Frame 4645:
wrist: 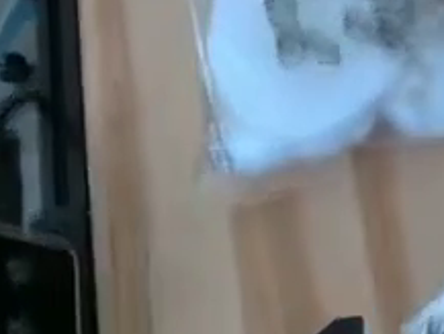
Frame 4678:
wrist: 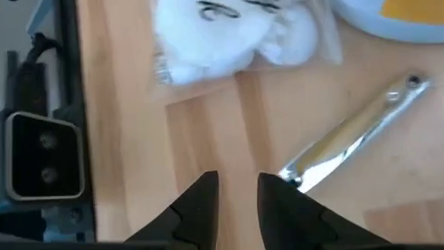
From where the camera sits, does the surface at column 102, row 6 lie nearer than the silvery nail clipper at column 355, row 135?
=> Nope.
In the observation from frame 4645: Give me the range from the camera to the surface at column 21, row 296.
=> Maybe 21.2 cm.
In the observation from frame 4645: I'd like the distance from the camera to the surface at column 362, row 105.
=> Looks like 18.0 cm.
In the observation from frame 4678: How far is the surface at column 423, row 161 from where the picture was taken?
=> About 13.0 cm from the camera.
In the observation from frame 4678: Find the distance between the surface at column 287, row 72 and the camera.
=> Estimated at 15.3 cm.
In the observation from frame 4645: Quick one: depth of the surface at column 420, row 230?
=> Maybe 18.2 cm.
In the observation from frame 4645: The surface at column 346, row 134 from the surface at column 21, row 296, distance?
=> ~10.8 cm
